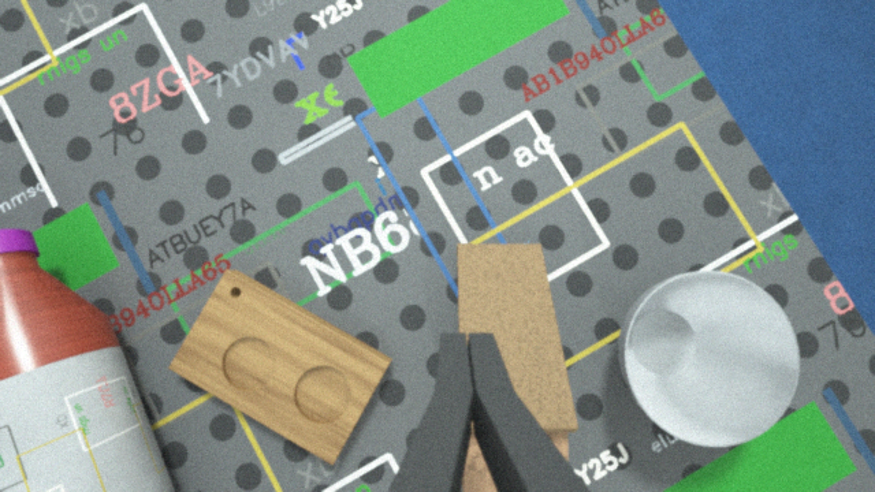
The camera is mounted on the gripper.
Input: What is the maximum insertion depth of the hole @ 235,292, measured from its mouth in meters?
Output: 0.007 m.
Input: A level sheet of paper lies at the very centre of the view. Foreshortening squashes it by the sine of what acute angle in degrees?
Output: 86°.
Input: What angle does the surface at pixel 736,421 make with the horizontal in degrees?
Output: 72°.
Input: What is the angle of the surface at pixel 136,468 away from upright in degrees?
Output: 8°.
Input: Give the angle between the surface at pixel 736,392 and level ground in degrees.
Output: 61°.
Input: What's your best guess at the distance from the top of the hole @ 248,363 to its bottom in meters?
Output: 0.003 m.
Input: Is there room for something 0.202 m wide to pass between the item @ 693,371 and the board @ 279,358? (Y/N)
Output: N.
